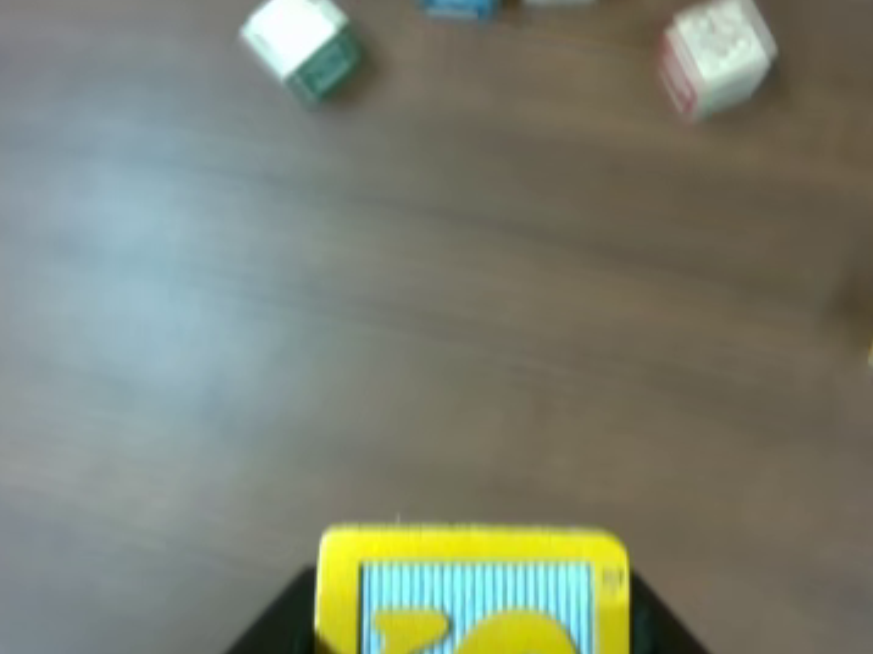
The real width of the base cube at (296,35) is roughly 0.043 metres.
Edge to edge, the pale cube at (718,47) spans 0.043 metres.
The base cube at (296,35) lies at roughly 0.320 metres from the camera.
